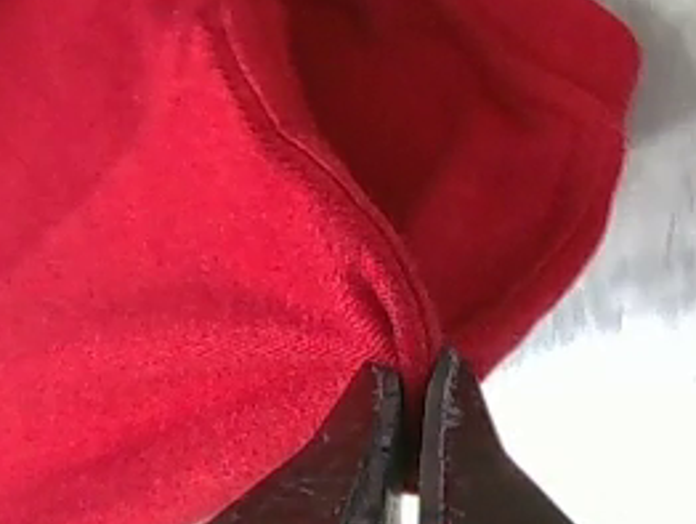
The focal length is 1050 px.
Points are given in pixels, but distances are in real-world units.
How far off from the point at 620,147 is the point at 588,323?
0.039 meters

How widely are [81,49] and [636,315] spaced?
5.50 inches

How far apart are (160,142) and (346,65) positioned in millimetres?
47

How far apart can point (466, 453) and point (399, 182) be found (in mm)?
114

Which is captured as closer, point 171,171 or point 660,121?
point 660,121

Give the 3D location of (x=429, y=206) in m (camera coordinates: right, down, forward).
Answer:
(0.017, -0.011, 0.210)

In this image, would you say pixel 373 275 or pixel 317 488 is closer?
pixel 317 488

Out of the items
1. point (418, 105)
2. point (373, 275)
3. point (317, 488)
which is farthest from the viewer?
point (418, 105)

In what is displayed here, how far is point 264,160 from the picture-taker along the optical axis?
21.2 centimetres

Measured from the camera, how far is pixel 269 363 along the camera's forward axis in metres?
0.225

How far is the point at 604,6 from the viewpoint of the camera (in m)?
0.202

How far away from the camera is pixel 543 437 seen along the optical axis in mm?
229

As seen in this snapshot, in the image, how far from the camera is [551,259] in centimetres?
20.7

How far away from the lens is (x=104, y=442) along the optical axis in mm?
252

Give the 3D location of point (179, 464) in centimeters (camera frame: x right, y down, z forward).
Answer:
(-3.8, 4.6, 24.4)

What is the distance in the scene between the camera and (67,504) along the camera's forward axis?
262 mm

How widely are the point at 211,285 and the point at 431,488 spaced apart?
0.464 ft

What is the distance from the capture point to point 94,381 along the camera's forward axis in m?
0.249

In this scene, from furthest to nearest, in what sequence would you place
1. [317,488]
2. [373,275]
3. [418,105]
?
[418,105] → [373,275] → [317,488]

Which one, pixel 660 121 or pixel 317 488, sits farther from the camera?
pixel 660 121

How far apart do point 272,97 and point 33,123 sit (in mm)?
73

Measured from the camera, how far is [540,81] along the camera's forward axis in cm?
20.5

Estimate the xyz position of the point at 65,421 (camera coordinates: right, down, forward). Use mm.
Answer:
(-66, 38, 255)
